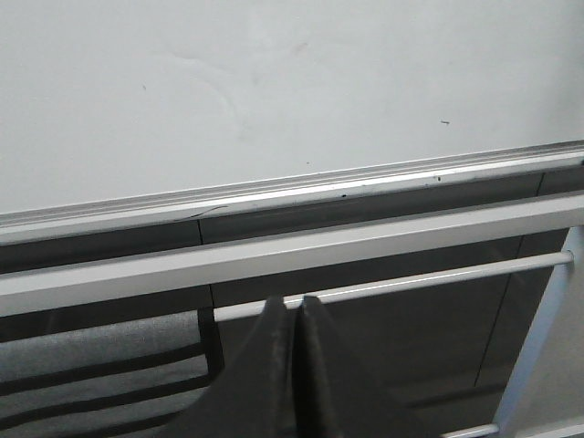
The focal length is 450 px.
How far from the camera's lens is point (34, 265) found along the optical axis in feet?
0.945

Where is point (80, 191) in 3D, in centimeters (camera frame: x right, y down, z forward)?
(-12.0, -0.5, 25.6)

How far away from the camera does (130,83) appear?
0.228m

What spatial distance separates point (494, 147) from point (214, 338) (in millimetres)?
242

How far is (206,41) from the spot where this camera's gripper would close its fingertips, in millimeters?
160

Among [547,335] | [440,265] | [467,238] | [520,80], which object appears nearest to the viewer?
[520,80]

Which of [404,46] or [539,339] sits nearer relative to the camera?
[404,46]

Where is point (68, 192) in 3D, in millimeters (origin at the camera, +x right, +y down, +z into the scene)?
(-126, -4, 256)

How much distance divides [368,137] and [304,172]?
0.144 feet

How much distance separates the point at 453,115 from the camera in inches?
10.73

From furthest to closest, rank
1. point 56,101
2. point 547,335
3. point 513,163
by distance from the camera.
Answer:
point 547,335 > point 513,163 > point 56,101

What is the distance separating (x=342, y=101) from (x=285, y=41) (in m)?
0.047

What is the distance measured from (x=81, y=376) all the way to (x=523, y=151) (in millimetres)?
348

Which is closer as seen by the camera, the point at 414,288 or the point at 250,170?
the point at 250,170

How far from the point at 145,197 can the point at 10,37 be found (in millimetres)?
102

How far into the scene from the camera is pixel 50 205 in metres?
0.258

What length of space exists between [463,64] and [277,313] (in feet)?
0.688

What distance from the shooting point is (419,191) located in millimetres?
300

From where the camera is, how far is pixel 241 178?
0.270 metres

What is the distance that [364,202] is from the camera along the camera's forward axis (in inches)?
11.75

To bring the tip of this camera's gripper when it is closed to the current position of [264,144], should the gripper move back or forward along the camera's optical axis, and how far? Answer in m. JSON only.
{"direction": "forward", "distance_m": 0.144}

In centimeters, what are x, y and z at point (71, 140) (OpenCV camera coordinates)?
(-11.7, -3.2, 23.9)

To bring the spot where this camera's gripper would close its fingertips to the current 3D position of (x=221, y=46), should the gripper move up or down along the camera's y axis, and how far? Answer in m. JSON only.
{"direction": "up", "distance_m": 0.110}

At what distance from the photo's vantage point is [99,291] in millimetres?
292

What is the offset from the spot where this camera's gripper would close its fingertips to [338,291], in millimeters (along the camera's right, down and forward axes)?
(35, 37, 229)

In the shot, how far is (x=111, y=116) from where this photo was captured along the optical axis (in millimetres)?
236
